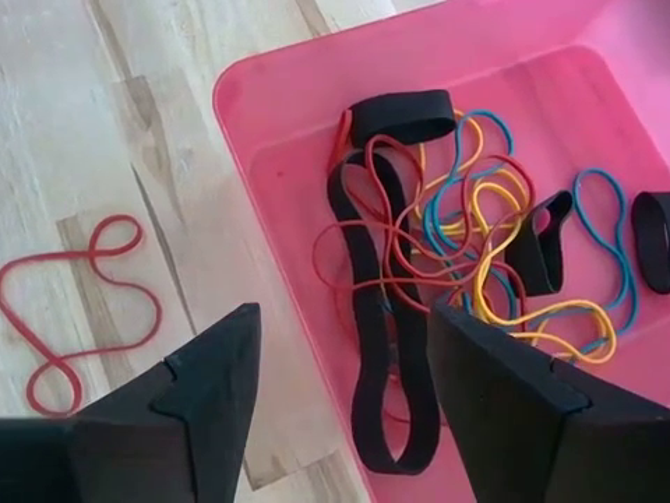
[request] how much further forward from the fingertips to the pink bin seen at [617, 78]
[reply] 0.205 metres
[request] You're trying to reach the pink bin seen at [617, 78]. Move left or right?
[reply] right
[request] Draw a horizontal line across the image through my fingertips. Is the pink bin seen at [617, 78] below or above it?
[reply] above
